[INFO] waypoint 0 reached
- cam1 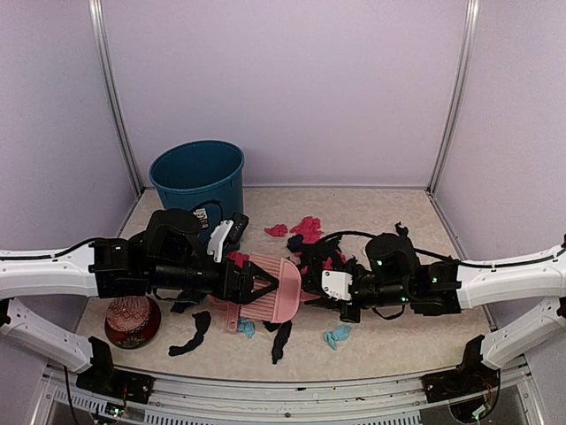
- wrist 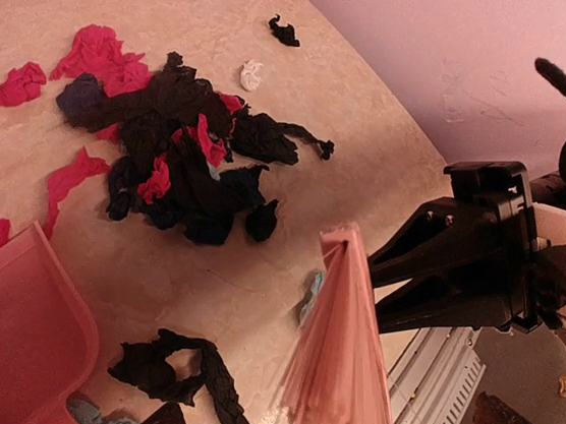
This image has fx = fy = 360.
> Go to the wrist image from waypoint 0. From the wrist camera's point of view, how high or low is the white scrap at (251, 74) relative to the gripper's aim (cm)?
up: 10.0
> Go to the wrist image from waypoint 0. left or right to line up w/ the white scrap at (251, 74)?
left
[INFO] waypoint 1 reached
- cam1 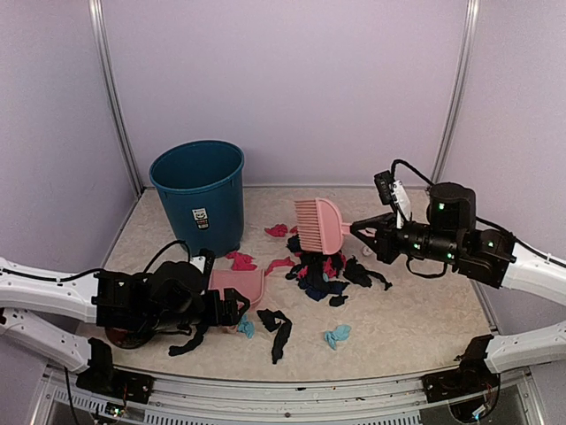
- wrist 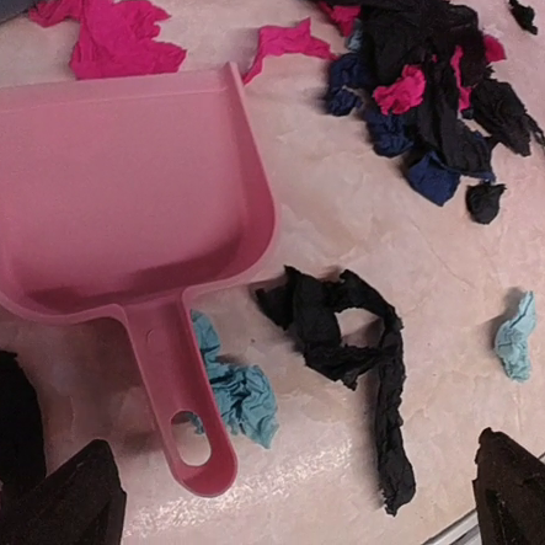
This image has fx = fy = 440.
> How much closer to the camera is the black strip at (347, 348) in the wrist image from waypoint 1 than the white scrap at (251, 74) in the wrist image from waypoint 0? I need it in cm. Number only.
21.5
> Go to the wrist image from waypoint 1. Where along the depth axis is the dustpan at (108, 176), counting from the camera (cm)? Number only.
20.2
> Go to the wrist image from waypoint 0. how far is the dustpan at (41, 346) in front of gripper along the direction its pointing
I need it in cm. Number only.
8.5
